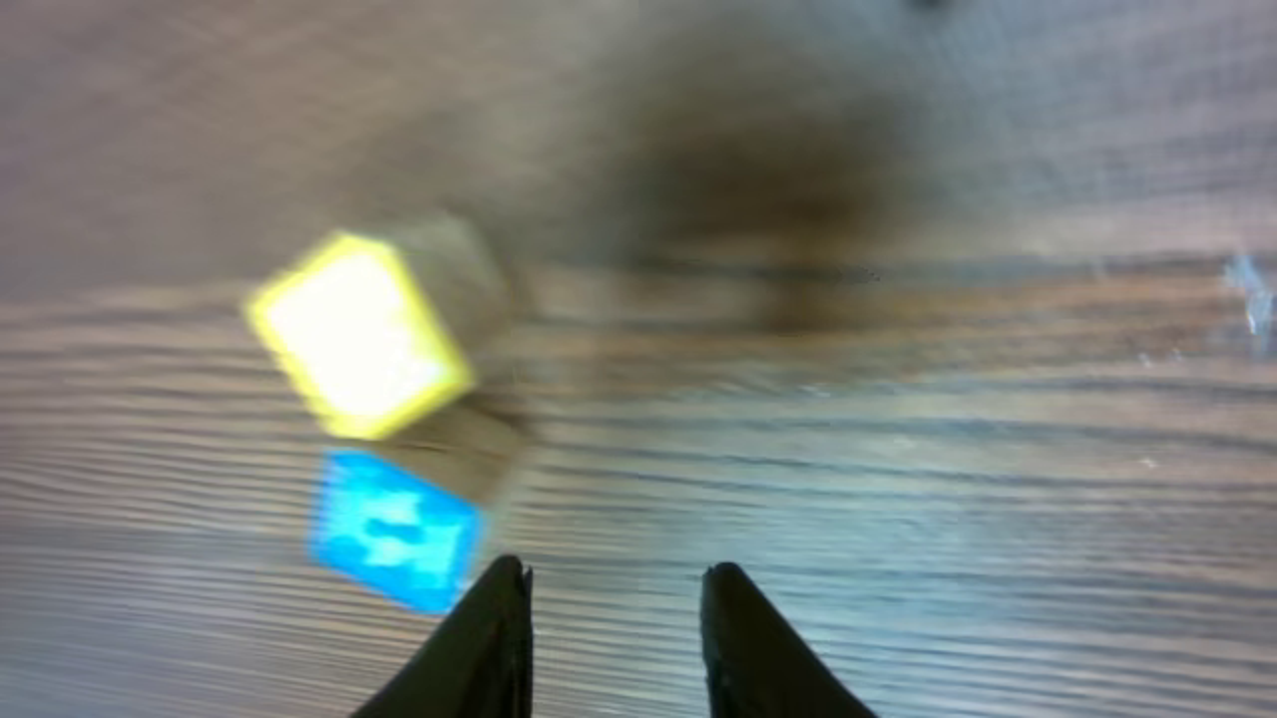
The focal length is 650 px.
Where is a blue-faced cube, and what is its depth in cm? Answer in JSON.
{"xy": [396, 529], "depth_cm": 12.8}
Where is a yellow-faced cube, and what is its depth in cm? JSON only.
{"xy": [344, 318], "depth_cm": 11.5}
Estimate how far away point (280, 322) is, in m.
0.119
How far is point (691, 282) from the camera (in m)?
0.128
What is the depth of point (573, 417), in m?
0.145
